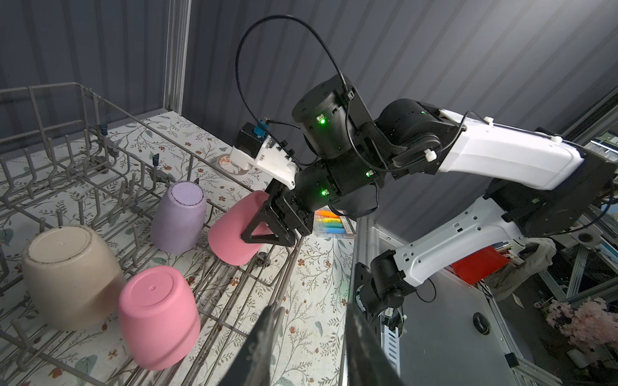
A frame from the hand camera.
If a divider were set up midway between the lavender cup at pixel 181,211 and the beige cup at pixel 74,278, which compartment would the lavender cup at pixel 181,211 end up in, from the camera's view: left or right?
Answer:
right
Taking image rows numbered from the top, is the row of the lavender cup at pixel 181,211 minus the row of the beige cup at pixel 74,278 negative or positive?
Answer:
negative
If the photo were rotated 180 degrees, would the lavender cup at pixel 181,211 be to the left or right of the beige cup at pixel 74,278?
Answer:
left
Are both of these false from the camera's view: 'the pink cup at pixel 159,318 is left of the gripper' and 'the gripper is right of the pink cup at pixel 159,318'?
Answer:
no
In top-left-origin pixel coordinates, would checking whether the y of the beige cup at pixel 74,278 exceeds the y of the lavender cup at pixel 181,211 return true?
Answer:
yes
